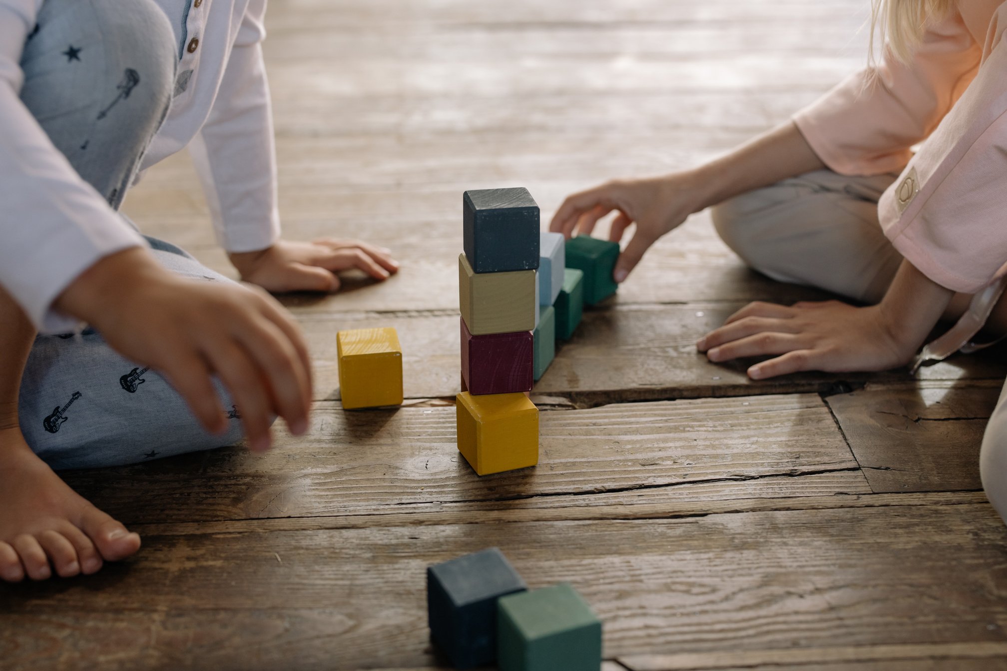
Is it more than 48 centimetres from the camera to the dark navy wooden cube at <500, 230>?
Yes

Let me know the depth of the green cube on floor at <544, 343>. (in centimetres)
The range from the camera to the green cube on floor at <544, 343> is 96.7 centimetres.

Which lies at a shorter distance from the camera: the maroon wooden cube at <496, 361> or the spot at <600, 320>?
The nearer to the camera, of the maroon wooden cube at <496, 361> and the spot at <600, 320>, is the maroon wooden cube at <496, 361>.

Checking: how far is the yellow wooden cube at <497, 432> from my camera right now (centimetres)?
From the lens, the yellow wooden cube at <497, 432> is about 85.5 centimetres away.

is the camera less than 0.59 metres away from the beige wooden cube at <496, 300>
No

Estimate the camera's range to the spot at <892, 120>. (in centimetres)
The depth of the spot at <892, 120> is 105.7 centimetres.

